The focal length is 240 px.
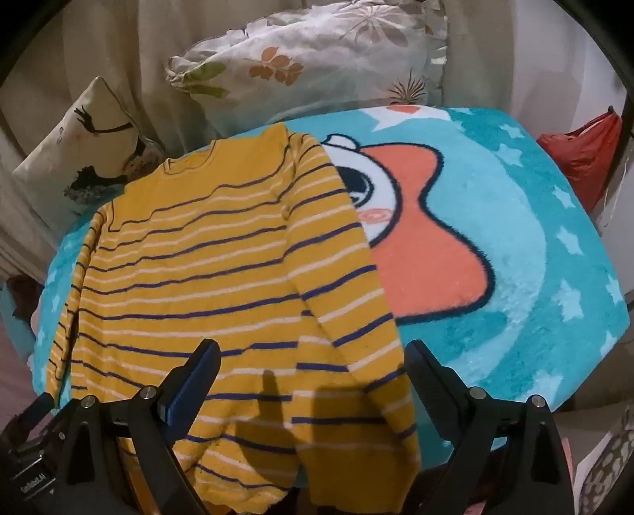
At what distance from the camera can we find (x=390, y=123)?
1.052 ft

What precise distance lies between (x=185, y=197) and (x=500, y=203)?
42.1cm

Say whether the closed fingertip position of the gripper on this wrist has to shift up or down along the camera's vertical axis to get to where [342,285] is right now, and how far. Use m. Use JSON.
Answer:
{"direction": "up", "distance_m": 0.026}

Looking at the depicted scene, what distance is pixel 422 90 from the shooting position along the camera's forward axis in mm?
333

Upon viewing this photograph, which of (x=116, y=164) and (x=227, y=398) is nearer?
(x=227, y=398)

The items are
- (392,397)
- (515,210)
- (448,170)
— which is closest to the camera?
(392,397)

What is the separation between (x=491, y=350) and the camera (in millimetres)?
156

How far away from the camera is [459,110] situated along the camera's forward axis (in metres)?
0.331

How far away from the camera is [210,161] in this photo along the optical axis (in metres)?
0.340

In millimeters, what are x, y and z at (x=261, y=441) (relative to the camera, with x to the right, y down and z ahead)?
(-40, 130, 151)

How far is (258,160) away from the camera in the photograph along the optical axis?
1.005 ft

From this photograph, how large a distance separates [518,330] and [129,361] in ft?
1.287

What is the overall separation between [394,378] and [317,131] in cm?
35.7

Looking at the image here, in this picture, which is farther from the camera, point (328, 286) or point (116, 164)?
point (116, 164)

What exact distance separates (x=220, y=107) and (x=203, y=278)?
1.052ft

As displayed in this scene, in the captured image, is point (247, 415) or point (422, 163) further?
point (422, 163)

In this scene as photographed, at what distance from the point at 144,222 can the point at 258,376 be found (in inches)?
12.16

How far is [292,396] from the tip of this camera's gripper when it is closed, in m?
0.068

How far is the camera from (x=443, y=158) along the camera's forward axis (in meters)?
0.265

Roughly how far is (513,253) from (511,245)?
11mm

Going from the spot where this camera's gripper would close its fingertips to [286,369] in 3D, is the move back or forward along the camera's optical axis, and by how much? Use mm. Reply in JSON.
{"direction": "forward", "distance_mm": 45}

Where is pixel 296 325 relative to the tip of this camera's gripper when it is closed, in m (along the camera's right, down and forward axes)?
(-0.014, 0.006, 0.061)

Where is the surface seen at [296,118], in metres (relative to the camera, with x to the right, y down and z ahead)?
(-0.031, -0.276, 0.374)

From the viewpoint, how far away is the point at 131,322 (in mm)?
224

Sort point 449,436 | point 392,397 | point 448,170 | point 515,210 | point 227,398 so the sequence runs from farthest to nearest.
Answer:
1. point 448,170
2. point 515,210
3. point 227,398
4. point 392,397
5. point 449,436

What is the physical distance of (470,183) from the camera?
23.8cm

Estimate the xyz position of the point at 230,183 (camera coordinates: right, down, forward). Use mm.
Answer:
(-112, -119, 298)
